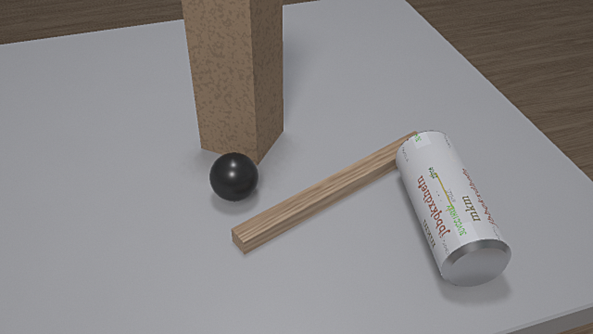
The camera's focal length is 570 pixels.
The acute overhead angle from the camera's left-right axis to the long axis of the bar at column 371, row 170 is 38 degrees.
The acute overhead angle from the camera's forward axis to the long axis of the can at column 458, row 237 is 9 degrees.
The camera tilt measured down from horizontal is 42 degrees.
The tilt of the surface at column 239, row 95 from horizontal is 90 degrees.
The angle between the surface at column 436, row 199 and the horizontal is 41 degrees.
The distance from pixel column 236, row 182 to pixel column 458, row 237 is 7 inches.
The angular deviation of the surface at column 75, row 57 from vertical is 90 degrees.
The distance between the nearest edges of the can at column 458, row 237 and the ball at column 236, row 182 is 5 inches.
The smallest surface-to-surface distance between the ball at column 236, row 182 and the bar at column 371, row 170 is 1 inch.
